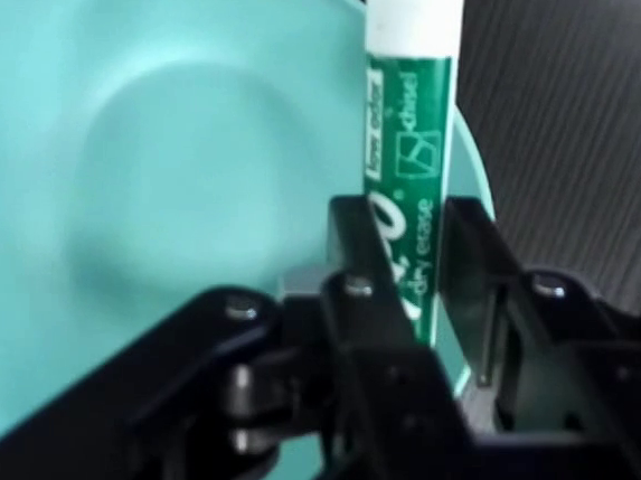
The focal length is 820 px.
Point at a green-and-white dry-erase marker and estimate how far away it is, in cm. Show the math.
Position in the image: (414, 103)
Endpoints: (366, 143), (450, 150)
Apparent span = sqrt((450 - 366)**2 + (150 - 143)**2) = 84 px
True span ~ 1.7 cm
Distance from the camera = focal length * true span / apparent span = 820 * 1.7 / 84 = 16.6 cm
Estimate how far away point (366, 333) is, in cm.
11.3
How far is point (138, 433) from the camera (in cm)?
9.4
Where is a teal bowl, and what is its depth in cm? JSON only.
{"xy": [170, 169], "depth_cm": 29.4}
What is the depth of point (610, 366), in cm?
10.0
